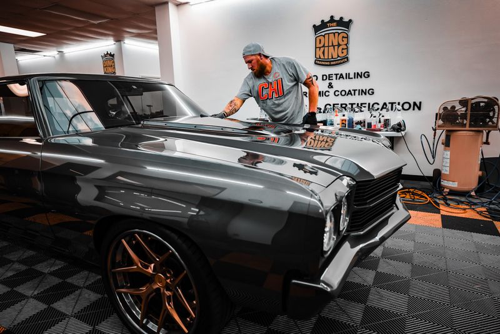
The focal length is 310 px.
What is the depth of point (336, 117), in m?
4.55
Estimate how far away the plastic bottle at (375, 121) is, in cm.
464.8
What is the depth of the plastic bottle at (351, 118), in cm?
463.7
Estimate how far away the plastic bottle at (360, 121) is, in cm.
469.5
